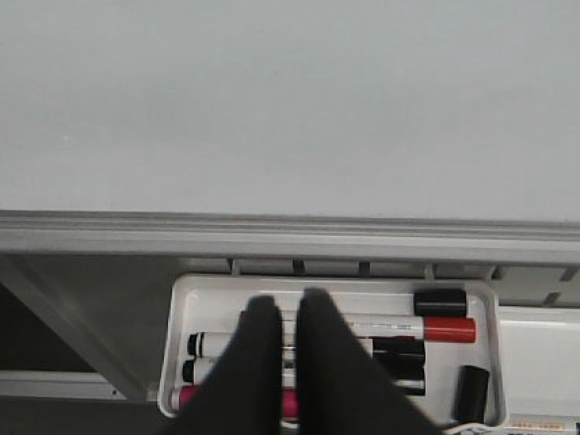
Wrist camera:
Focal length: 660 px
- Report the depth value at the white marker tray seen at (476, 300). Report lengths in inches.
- 16.3 inches.
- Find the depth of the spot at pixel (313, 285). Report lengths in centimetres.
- 42.2 centimetres.
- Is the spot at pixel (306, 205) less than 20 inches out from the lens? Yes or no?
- Yes.
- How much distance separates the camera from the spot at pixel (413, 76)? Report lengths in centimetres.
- 24.7 centimetres.
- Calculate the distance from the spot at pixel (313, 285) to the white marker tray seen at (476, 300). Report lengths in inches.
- 3.9 inches.
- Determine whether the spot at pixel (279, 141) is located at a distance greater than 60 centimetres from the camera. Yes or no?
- No.
